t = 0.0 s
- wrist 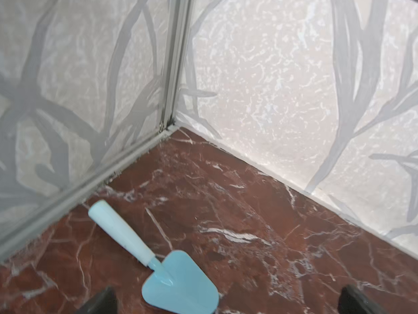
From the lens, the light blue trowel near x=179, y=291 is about 276 mm away.
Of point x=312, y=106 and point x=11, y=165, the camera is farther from point x=312, y=106.
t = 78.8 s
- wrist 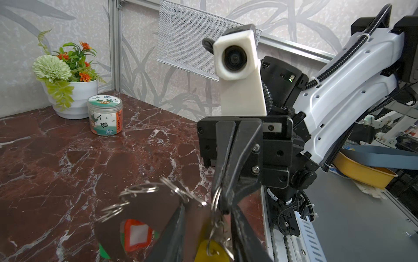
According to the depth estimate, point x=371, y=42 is 235 mm from the camera.
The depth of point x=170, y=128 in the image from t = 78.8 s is 567 mm.
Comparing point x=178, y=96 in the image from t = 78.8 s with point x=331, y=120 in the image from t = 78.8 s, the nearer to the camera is point x=331, y=120 in the image from t = 78.8 s.
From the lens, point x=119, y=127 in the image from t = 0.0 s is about 480 mm away.
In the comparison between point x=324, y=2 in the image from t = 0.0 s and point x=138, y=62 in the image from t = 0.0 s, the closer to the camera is point x=324, y=2 in the image from t = 0.0 s.
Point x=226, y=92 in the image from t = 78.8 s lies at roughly 158 mm from the camera.
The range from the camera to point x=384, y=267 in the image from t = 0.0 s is 395 mm.
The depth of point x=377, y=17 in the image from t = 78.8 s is 240 mm.
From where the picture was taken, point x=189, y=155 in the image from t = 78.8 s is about 461 mm away.
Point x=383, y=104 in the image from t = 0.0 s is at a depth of 388 mm.
